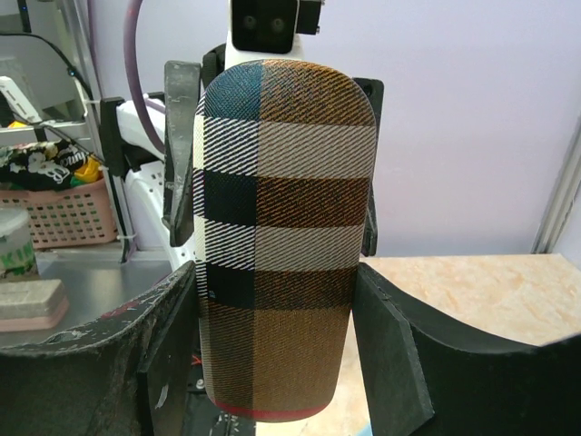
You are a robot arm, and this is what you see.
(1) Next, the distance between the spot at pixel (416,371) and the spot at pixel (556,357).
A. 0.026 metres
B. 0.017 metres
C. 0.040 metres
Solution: C
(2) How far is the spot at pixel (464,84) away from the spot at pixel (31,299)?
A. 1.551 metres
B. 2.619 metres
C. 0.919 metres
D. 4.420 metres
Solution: C
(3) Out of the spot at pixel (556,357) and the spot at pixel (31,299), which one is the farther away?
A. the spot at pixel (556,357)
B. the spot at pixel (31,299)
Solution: B
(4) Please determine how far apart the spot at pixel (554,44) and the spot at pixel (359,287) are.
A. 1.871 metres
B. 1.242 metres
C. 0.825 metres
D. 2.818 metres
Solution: C
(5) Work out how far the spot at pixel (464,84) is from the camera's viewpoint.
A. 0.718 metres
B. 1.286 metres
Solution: A
